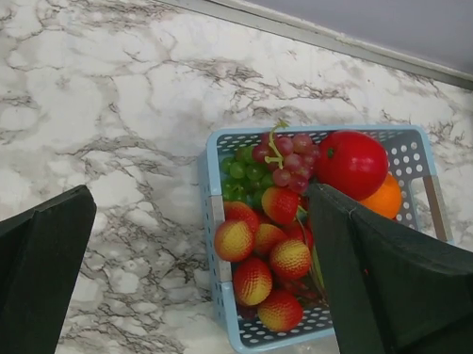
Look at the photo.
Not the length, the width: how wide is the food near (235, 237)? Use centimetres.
about 3.4 cm
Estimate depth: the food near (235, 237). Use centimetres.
about 30.8 cm
